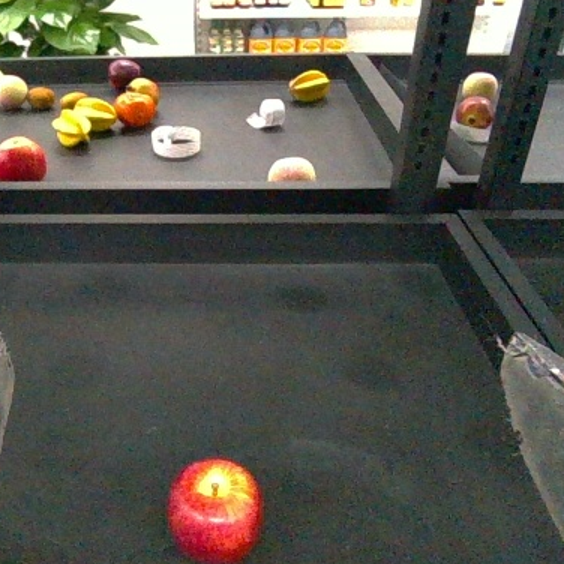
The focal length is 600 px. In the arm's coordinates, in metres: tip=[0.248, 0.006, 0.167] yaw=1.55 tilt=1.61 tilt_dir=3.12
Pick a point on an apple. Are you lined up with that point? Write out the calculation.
Apple: pixel (215, 509)
Going straight down, the gripper lands: below the picture
Gap right in the picture ≈ -0.003 m
Gap up in the picture ≈ 0.222 m
Picture right, in the arm's axes = (cos(yaw), sin(yaw)) = (cos(1.55), sin(1.55)) = (0.021, 1.000)
Picture up, in the arm's axes = (-sin(yaw), cos(yaw)) = (-1.000, 0.021)
Move = gap right · picture right + gap up · picture up = -0.003 · (0.021, 1.000) + 0.222 · (-1.000, 0.021) = (-0.222, 0.002) m
Goal = tip + move = (0.248, 0.006) + (-0.222, 0.002) = (0.026, 0.008) m
Distance to move = √((-0.222)² + 0.002²) = 0.222 m
Lined up (within 0.02 m)? 0.222 ≥ 0.02, so no
